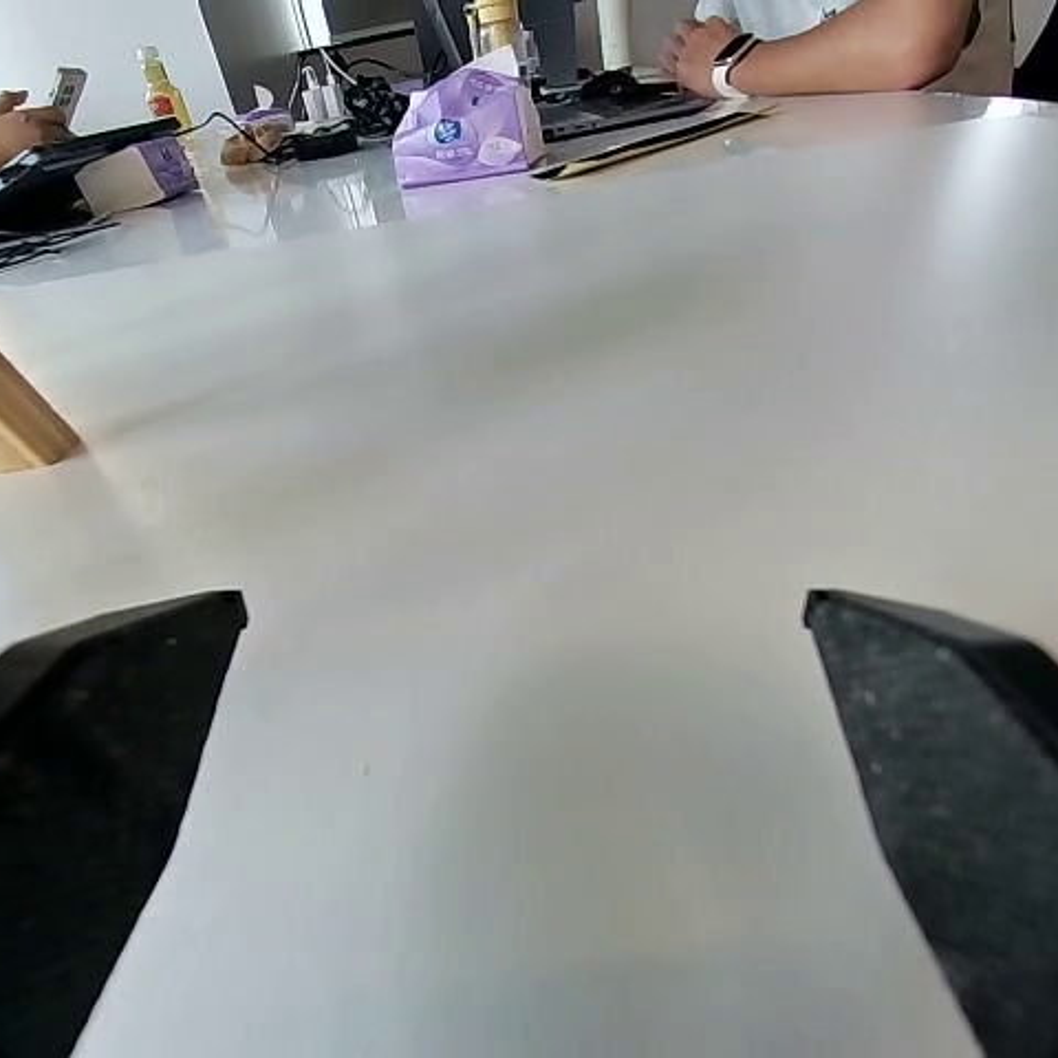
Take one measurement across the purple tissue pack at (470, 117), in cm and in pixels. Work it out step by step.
Real size: about 11.5 cm
Edge pixels: (400, 129), (533, 107)
Size in the image = sqrt((533 - 400)^2 + (129 - 107)^2) = 135 px
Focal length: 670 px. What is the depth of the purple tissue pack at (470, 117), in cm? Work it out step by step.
Depth = focal length * real size / size in the image = 670 * 11.5 / 135 = 57.1 cm
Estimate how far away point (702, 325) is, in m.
0.23
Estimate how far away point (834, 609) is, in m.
0.09
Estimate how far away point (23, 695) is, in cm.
6.1
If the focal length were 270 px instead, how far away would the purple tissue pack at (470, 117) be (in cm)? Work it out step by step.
Depth = focal length * real size / size in the image = 270 * 11.5 / 135 = 23.0 cm
